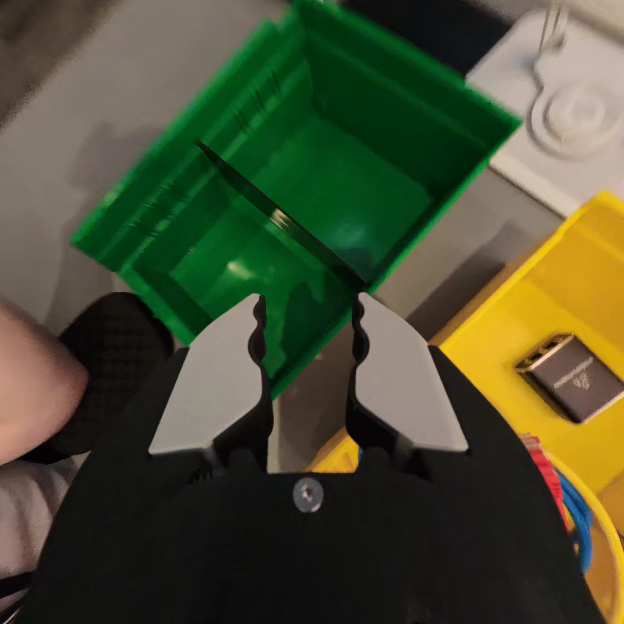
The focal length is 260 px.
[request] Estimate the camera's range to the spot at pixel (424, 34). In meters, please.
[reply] It's roughly 0.299 m from the lens.
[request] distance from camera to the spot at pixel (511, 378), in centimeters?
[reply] 24.4 cm from the camera.
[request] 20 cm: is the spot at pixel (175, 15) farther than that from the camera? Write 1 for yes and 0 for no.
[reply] 1
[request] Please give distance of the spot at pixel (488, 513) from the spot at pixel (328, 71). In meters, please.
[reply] Approximately 0.332 m.
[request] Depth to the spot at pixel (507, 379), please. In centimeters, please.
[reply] Roughly 24.4 cm from the viewpoint.
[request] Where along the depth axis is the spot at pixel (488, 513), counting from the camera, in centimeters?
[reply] Roughly 5.1 cm.
